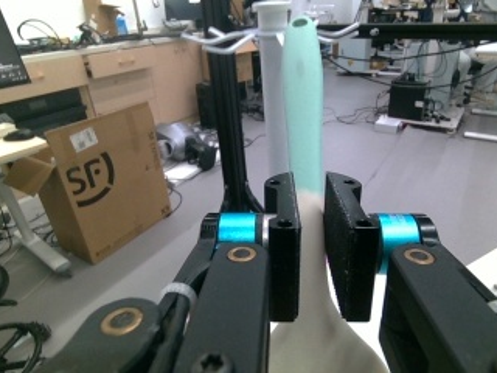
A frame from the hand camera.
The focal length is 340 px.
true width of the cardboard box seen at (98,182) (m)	0.6
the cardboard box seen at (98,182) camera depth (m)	1.5
